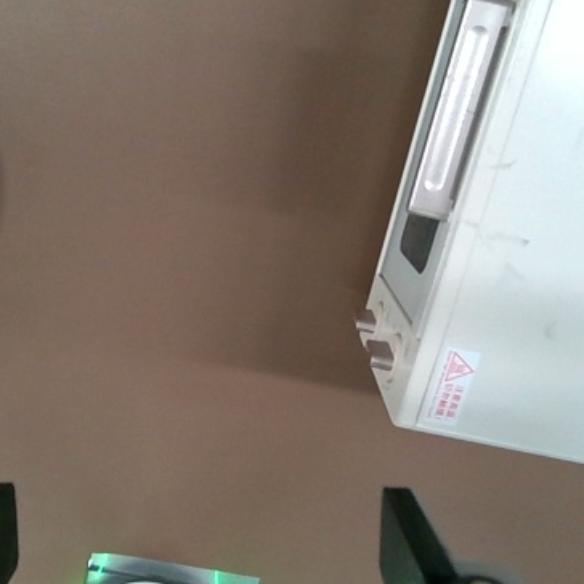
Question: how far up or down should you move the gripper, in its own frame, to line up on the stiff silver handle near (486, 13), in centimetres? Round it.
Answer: 18cm up.

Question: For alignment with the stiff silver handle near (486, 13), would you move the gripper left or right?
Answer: Right.

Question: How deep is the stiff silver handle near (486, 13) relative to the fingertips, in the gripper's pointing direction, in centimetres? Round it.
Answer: 23cm.

